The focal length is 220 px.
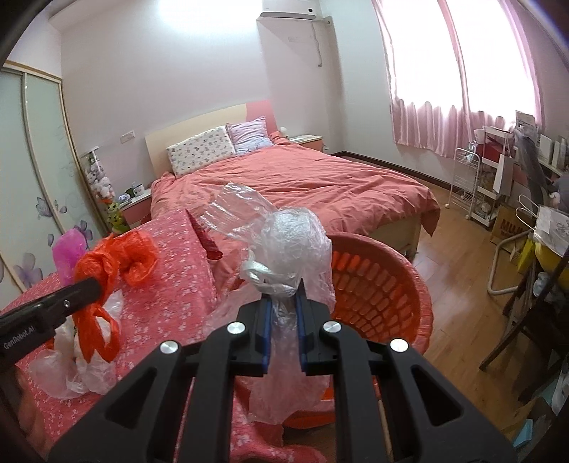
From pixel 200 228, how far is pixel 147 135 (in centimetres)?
205.5

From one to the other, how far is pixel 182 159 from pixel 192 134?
0.330 m

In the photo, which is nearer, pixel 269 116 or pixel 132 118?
pixel 132 118

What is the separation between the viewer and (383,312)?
0.330 meters

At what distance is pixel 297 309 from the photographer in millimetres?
94

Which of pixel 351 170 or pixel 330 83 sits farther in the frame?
pixel 330 83

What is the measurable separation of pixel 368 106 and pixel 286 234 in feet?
9.664

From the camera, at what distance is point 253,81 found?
2.136 metres

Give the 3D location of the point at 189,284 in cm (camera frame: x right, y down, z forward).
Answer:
(-14.0, 7.6, 30.1)

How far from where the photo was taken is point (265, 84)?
7.268 feet

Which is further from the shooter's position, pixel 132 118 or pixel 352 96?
pixel 352 96

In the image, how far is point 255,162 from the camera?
70.85 inches

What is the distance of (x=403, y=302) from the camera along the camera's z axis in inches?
10.46

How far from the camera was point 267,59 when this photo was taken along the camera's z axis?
206.0cm

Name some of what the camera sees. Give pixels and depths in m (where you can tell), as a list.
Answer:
- clear plastic bag (288, 242)
- wooden floor (462, 271): 1.008 m
- white wire rack (473, 185)

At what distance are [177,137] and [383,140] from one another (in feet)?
7.995

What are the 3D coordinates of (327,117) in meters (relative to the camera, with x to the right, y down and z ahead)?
(0.631, -1.657, 2.782)

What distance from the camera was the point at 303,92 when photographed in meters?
2.461
